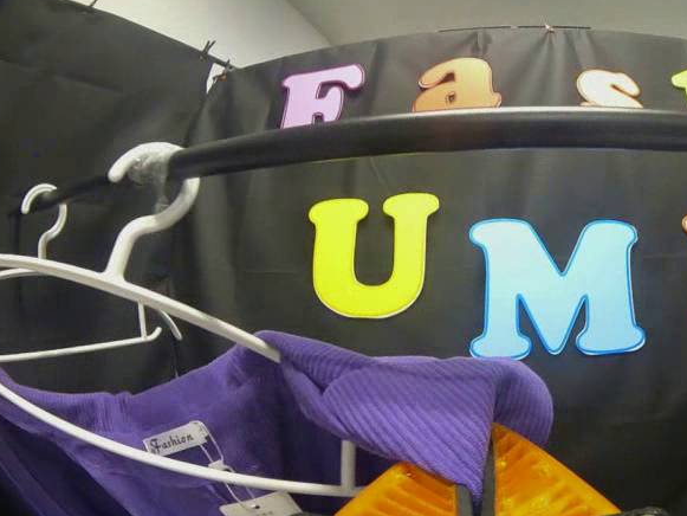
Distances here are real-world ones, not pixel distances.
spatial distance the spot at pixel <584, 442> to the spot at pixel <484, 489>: 66.4 centimetres
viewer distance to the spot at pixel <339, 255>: 83.1 centimetres
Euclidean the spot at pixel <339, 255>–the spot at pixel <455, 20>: 219.4 centimetres
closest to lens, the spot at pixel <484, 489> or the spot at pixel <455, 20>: The spot at pixel <484, 489>
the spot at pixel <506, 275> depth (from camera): 65.7 centimetres
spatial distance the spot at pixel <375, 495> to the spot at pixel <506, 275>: 64.2 centimetres
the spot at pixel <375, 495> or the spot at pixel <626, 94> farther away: The spot at pixel <626, 94>
